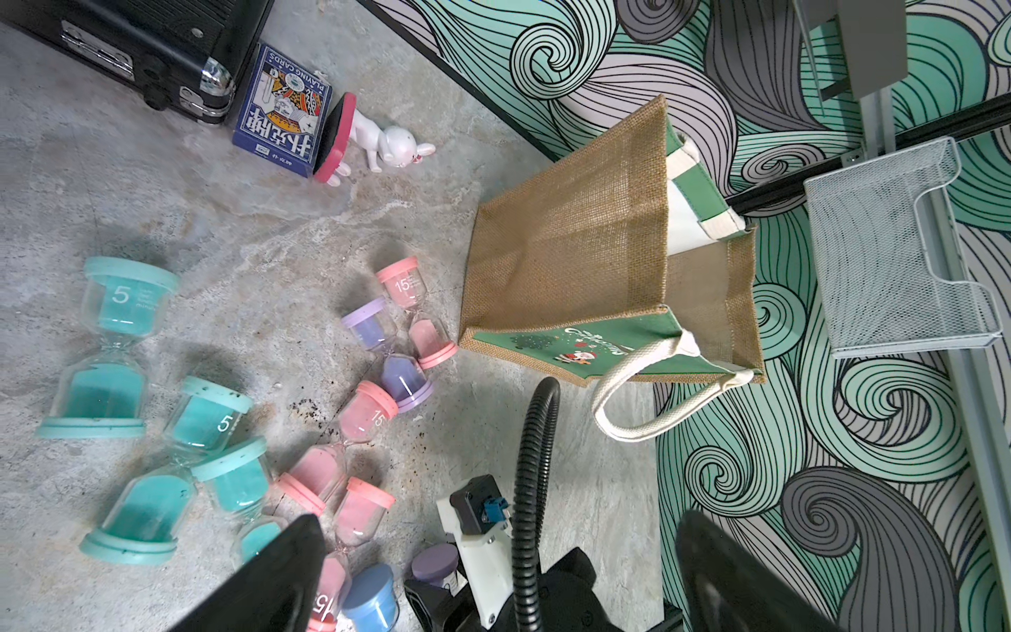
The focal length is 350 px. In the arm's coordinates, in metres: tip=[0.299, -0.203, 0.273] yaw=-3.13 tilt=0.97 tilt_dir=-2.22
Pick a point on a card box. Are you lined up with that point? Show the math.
Card box: pixel (282, 110)
Spot straight below the gripper: (277, 452)
Error right in the picture ~ -0.036 m
Error up in the picture ~ 0.268 m
Picture right, in the arm's axes = (cos(yaw), sin(yaw)) = (cos(-3.13), sin(-3.13)) = (-1.000, -0.012)
Picture up, in the arm's axes = (-sin(yaw), cos(yaw)) = (0.012, -1.000)
Move = error right * picture right + error up * picture up = -0.036 * (-1.000, -0.012) + 0.268 * (0.012, -1.000) = (0.039, -0.268) m
New position = tip + move = (0.299, -0.203) + (0.039, -0.268) = (0.338, -0.471) m
Length of the move = sqrt(0.039**2 + (-0.268)**2) = 0.271 m
Lined up (within 0.02 m)? 0.271 >= 0.02, so no
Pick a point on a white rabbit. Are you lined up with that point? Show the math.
White rabbit: pixel (393, 145)
Spot straight below the gripper: (277, 452)
Error right in the picture ~ 0.058 m
Error up in the picture ~ 0.275 m
Picture right, in the arm's axes = (cos(yaw), sin(yaw)) = (cos(-3.13), sin(-3.13)) = (-1.000, -0.012)
Picture up, in the arm's axes = (-sin(yaw), cos(yaw)) = (0.012, -1.000)
Move = error right * picture right + error up * picture up = 0.058 * (-1.000, -0.012) + 0.275 * (0.012, -1.000) = (-0.055, -0.276) m
New position = tip + move = (0.299, -0.203) + (-0.055, -0.276) = (0.244, -0.479) m
Length of the move = sqrt((-0.055)**2 + (-0.276)**2) = 0.281 m
Lined up (within 0.02 m)? 0.281 >= 0.02, so no
